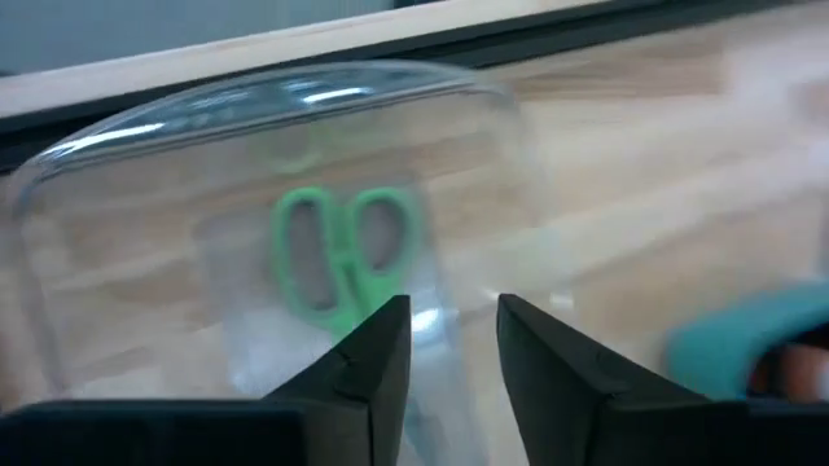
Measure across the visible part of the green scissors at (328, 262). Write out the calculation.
True size ≈ 7.6 cm
Endpoints: (271, 262), (411, 262)
Size in the image = 411 - 271 = 140 px
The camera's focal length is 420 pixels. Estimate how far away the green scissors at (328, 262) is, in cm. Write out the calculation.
Depth = focal length × true size / size in the image = 420 × 7.6 / 140 = 22.8 cm
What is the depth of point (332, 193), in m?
0.227
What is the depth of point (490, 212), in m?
0.246
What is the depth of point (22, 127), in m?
0.186
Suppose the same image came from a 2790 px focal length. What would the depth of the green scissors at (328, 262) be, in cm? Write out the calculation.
Depth = focal length × true size / size in the image = 2790 × 7.6 / 140 = 151.5 cm
